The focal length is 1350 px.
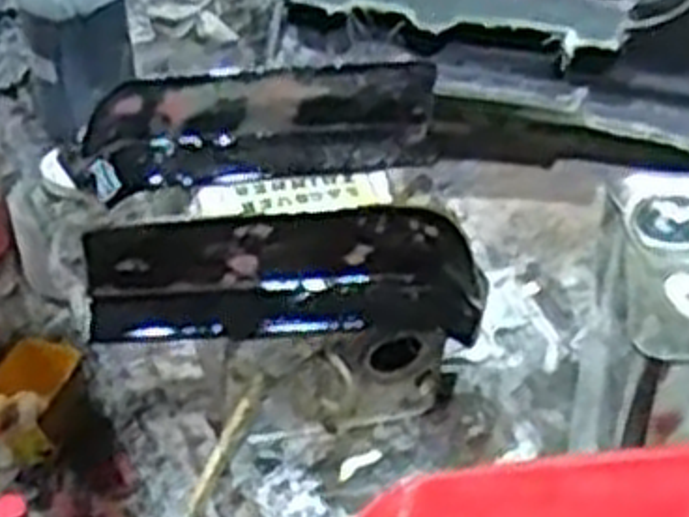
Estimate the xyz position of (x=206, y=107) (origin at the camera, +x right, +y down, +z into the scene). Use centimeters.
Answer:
(-10.2, -11.2, 100.0)

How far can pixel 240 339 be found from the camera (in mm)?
901

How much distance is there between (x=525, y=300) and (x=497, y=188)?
132mm

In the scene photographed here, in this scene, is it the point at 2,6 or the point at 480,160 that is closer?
the point at 480,160

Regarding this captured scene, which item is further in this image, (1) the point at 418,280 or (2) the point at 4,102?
(2) the point at 4,102

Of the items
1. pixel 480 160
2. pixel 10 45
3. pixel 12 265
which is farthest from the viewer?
pixel 12 265

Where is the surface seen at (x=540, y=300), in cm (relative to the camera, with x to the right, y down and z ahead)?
(15.2, 3.3, 106.0)

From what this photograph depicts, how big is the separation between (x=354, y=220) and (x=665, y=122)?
0.394 meters

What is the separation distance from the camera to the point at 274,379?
90.5 cm

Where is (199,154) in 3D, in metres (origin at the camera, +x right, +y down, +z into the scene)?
(-0.109, -0.078, 1.006)

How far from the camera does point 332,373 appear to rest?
0.914 metres

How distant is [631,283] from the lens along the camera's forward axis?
0.739 m

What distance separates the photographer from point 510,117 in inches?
45.16

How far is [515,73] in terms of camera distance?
1.146 m

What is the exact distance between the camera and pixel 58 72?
3.780ft

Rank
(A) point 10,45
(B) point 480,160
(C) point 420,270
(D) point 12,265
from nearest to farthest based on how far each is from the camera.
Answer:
(C) point 420,270
(B) point 480,160
(A) point 10,45
(D) point 12,265

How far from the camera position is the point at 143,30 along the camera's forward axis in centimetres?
131.5

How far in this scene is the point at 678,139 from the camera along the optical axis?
111.5 cm

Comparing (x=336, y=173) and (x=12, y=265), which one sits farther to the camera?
(x=12, y=265)

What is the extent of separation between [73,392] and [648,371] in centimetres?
121.2

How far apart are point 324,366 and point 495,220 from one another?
276 mm

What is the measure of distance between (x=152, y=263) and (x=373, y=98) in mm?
226

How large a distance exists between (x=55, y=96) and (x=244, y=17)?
294 mm
